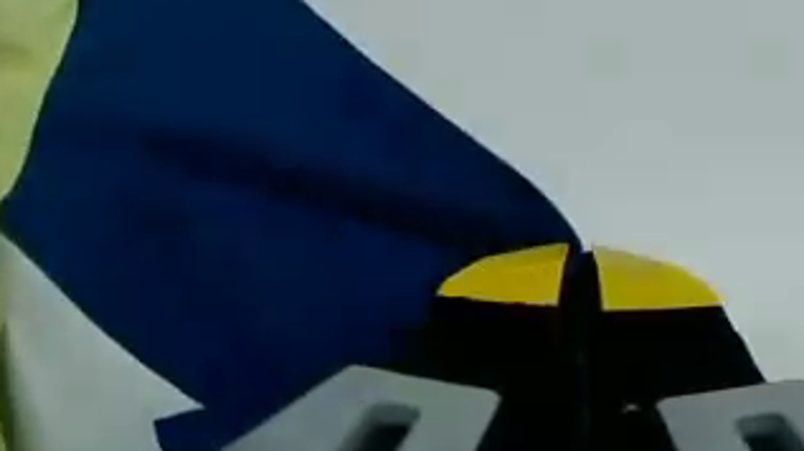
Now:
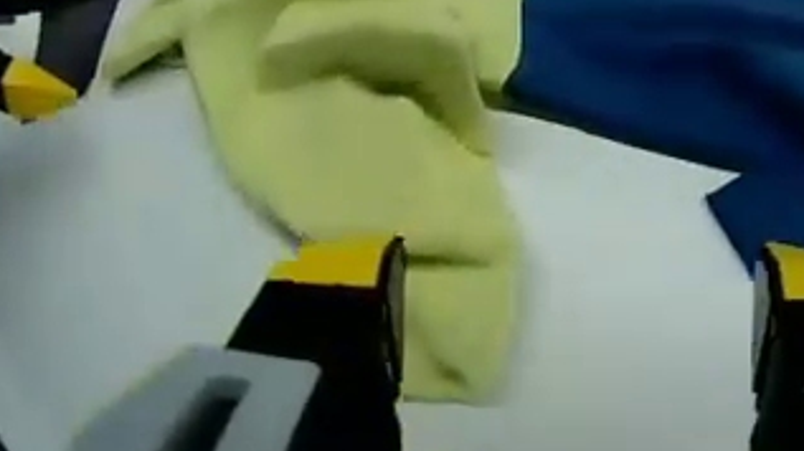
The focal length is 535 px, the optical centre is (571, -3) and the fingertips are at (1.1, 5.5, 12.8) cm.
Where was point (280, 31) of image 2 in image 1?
out of view
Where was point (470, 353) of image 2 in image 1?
out of view
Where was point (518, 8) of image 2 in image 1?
[39, 105]
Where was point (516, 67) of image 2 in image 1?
[11, 190]
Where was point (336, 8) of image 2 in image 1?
out of view
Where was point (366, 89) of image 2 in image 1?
out of view
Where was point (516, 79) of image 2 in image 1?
[6, 208]
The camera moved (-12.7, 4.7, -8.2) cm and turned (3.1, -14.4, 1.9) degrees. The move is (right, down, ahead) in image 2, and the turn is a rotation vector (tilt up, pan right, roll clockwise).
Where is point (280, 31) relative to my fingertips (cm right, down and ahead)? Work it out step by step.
Same point in image 1: out of view, so can't triangulate
Estimated depth ≈ 20.1 cm
Right of the camera ≈ -12.3 cm
Down from the camera ≈ 1.4 cm
From the fingertips = (right, down, depth) − fingertips = (-12.3, 1.4, 20.1) − (1.1, 5.5, 12.8) = (-13.4, -4.1, 7.3) cm
If I closed now, would that point be between the fingertips? no
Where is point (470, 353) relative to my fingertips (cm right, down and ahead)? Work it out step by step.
Same point in image 1: out of view, so can't triangulate
Estimated depth ≈ 13.5 cm
Right of the camera ≈ -3.1 cm
Down from the camera ≈ 10.9 cm
From the fingertips = (right, down, depth) − fingertips = (-3.1, 10.9, 13.5) − (1.1, 5.5, 12.8) = (-4.2, 5.4, 0.7) cm
If I closed now, would that point be between the fingertips? no
